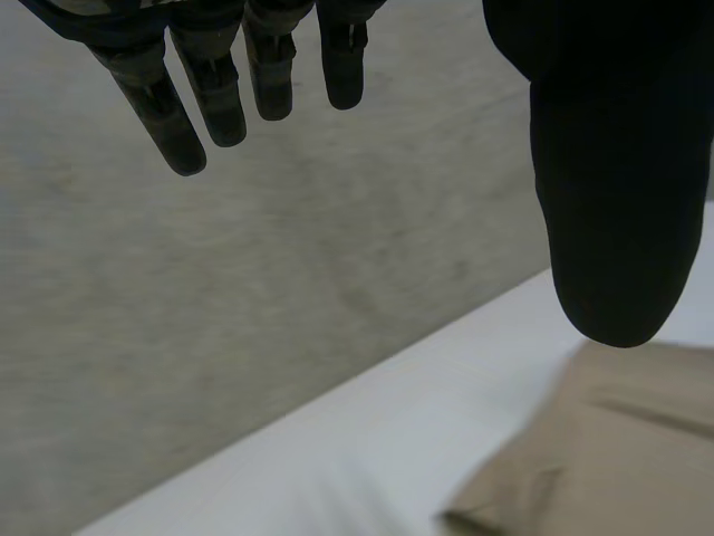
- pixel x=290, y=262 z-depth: 24.8 inches
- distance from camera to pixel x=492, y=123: 28.9 inches
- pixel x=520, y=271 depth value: 29.8 inches
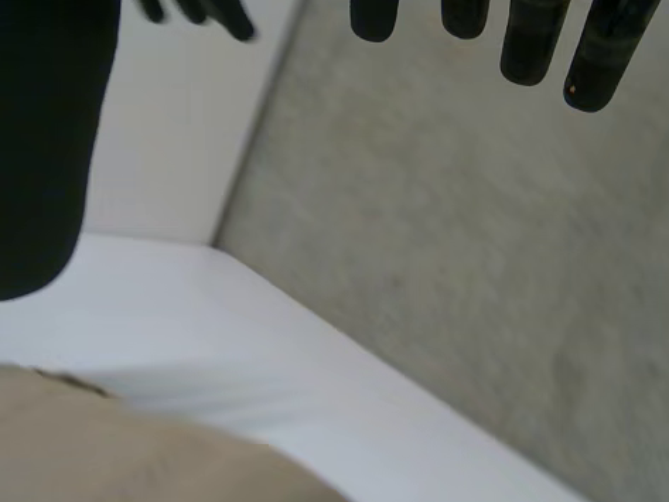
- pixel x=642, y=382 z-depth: 21.4 inches
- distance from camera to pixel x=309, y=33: 34.5 inches
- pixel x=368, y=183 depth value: 30.6 inches
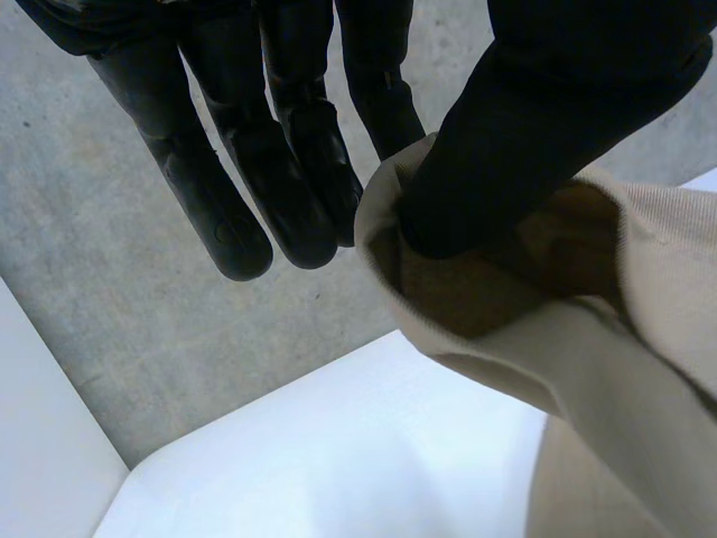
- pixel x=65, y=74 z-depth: 21.8 inches
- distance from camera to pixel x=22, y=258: 22.8 inches
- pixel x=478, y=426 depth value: 15.0 inches
